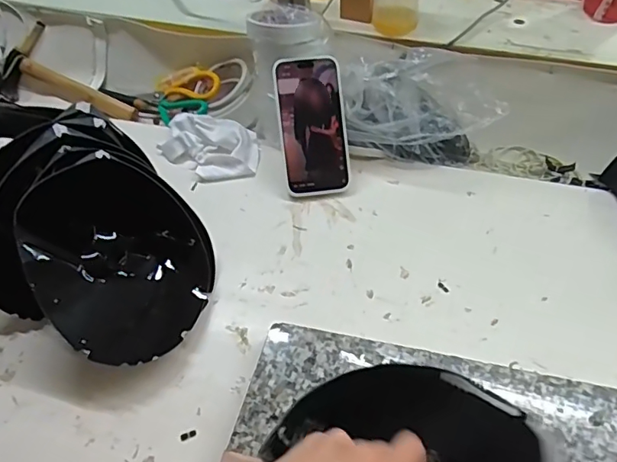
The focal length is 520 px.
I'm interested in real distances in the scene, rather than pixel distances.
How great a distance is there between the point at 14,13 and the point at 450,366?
88.1cm

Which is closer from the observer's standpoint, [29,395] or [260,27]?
[29,395]

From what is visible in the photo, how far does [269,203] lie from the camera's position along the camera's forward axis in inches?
25.30

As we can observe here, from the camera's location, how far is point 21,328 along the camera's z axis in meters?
0.536

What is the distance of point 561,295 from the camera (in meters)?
0.536

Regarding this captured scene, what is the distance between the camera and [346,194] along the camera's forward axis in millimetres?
644

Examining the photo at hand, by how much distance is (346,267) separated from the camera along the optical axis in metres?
0.572

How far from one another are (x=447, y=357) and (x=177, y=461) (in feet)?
0.816

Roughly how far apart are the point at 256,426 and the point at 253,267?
0.614 feet

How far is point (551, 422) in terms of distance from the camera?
419 millimetres

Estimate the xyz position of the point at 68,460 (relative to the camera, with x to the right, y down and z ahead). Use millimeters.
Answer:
(-199, 191, 442)

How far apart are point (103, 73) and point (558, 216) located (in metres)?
0.729

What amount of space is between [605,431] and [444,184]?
332 mm

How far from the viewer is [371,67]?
1.991 feet

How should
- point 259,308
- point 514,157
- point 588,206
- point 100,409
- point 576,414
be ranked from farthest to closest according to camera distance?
point 514,157 > point 588,206 > point 259,308 > point 100,409 > point 576,414

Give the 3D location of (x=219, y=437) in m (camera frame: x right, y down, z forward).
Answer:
(-0.076, 0.179, 0.453)

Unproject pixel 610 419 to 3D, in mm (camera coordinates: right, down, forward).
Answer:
(250, 156, 421)

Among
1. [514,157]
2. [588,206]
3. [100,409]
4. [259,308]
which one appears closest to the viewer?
[100,409]

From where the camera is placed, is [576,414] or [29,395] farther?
[29,395]

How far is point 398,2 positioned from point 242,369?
1.740 feet

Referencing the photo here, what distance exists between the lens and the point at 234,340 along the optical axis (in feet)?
1.693

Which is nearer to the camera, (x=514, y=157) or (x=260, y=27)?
(x=260, y=27)

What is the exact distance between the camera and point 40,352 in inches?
20.27
